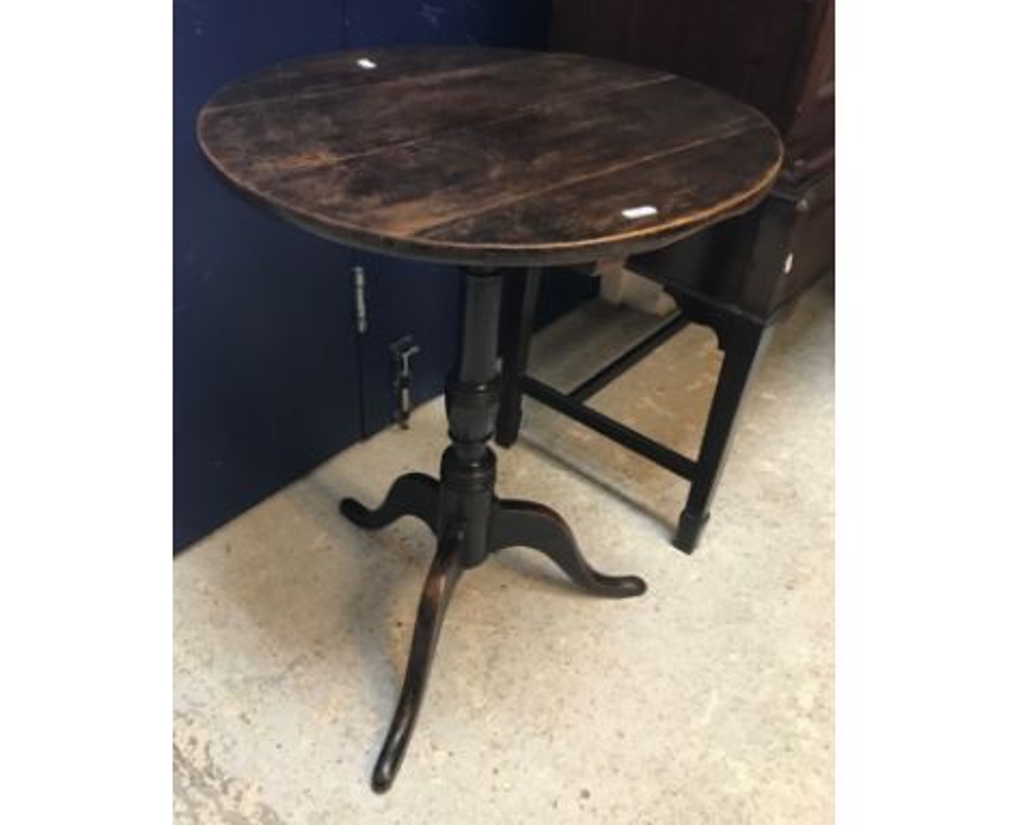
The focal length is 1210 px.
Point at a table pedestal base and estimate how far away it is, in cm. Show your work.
Pixel: (467, 512)
Endpoints: (385, 789), (497, 275)
Apparent size = sqrt((497 - 385)^2 + (789 - 275)^2) = 526 px
Physical size ≈ 67.5 cm
Distance = focal length * physical size / apparent size = 1210 * 67.5 / 526 = 155.3 cm
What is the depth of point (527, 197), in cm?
118.2
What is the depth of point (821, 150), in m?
1.540
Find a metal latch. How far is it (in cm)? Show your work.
Pixel: (402, 376)
Endpoints: (402, 428), (404, 335)
Apparent size = sqrt((404 - 402)^2 + (428 - 335)^2) = 93 px
Physical size ≈ 14.9 cm
Distance = focal length * physical size / apparent size = 1210 * 14.9 / 93 = 193.9 cm
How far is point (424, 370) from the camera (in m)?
2.037
